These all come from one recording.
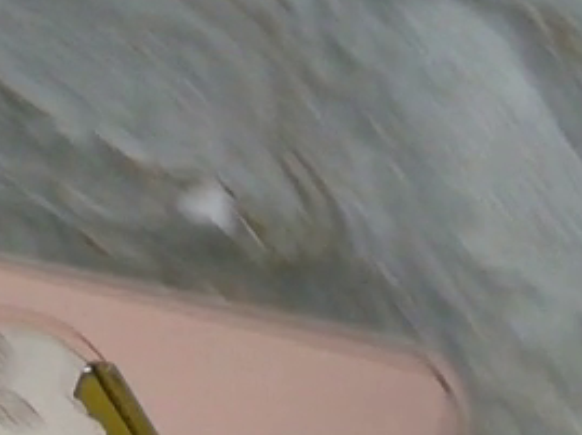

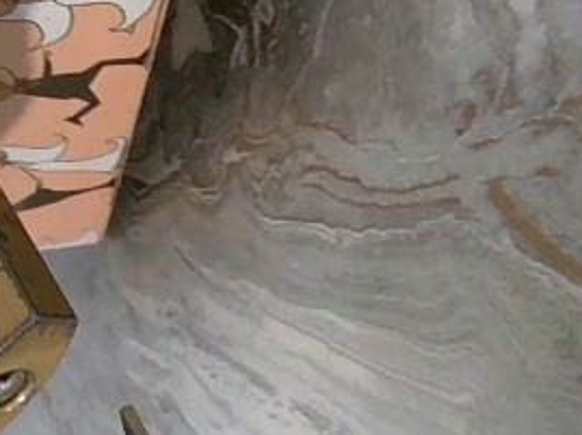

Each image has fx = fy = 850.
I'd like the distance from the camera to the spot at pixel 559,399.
About 113 mm
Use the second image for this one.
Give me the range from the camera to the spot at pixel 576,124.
About 109 mm
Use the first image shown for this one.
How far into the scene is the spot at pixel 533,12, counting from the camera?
About 349 mm
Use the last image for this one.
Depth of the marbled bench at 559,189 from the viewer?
About 112 mm
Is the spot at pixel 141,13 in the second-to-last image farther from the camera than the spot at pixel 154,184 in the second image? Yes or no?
Yes
